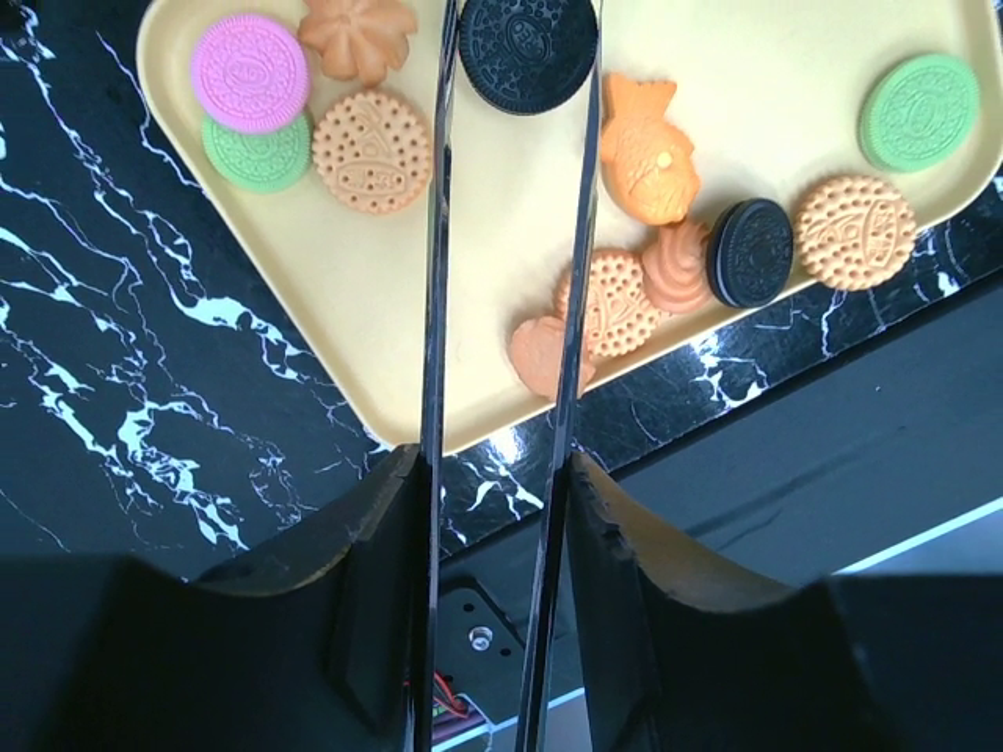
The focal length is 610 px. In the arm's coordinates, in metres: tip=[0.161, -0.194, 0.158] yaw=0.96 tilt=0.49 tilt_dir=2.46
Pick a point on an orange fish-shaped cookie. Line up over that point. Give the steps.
Orange fish-shaped cookie: at (652, 180)
Spot straight below the gripper: (488, 308)
Error right in the image ≈ 0.066 m
Error up in the image ≈ 0.059 m
Image right, in the arm's axes = (cos(yaw), sin(yaw)) = (cos(0.96), sin(0.96)) = (0.574, 0.819)
Image up, in the arm's axes = (-sin(yaw), cos(yaw)) = (-0.819, 0.574)
Move = error right · image right + error up · image up = 0.066 · (0.574, 0.819) + 0.059 · (-0.819, 0.574) = (-0.010, 0.088) m
Goal = tip + move = (0.161, -0.194) + (-0.010, 0.088) = (0.151, -0.106) m
Length of the move = √((-0.010)² + 0.088²) = 0.089 m
Already lined up (within 0.02 m)? 0.089 ≥ 0.02, so no
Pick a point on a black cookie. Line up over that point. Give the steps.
Black cookie: at (527, 50)
Spot straight below the gripper: (488, 308)
Error right in the image ≈ 0.011 m
Error up in the image ≈ 0.101 m
Image right, in the arm's axes = (cos(yaw), sin(yaw)) = (cos(0.96), sin(0.96)) = (0.574, 0.819)
Image up, in the arm's axes = (-sin(yaw), cos(yaw)) = (-0.819, 0.574)
Move = error right · image right + error up · image up = 0.011 · (0.574, 0.819) + 0.101 · (-0.819, 0.574) = (-0.076, 0.067) m
Goal = tip + move = (0.161, -0.194) + (-0.076, 0.067) = (0.085, -0.127) m
Length of the move = √((-0.076)² + 0.067²) = 0.101 m
Already lined up (within 0.02 m)? 0.101 ≥ 0.02, so no
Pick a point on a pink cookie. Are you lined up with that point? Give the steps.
Pink cookie: at (248, 63)
Spot straight below the gripper: (488, 308)
Error right in the image ≈ -0.092 m
Error up in the image ≈ 0.100 m
Image right, in the arm's axes = (cos(yaw), sin(yaw)) = (cos(0.96), sin(0.96)) = (0.574, 0.819)
Image up, in the arm's axes = (-sin(yaw), cos(yaw)) = (-0.819, 0.574)
Move = error right · image right + error up · image up = -0.092 · (0.574, 0.819) + 0.100 · (-0.819, 0.574) = (-0.135, -0.018) m
Goal = tip + move = (0.161, -0.194) + (-0.135, -0.018) = (0.026, -0.212) m
Length of the move = √((-0.135)² + (-0.018)²) = 0.136 m
Lined up (within 0.02 m)? 0.136 ≥ 0.02, so no
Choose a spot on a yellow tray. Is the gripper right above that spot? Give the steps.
Yellow tray: at (774, 74)
Spot straight below the gripper: (488, 308)
Error right in the image ≈ 0.118 m
Error up in the image ≈ 0.101 m
Image right, in the arm's axes = (cos(yaw), sin(yaw)) = (cos(0.96), sin(0.96)) = (0.574, 0.819)
Image up, in the arm's axes = (-sin(yaw), cos(yaw)) = (-0.819, 0.574)
Move = error right · image right + error up · image up = 0.118 · (0.574, 0.819) + 0.101 · (-0.819, 0.574) = (-0.015, 0.155) m
Goal = tip + move = (0.161, -0.194) + (-0.015, 0.155) = (0.146, -0.039) m
Length of the move = √((-0.015)² + 0.155²) = 0.156 m
Lined up (within 0.02 m)? 0.156 ≥ 0.02, so no
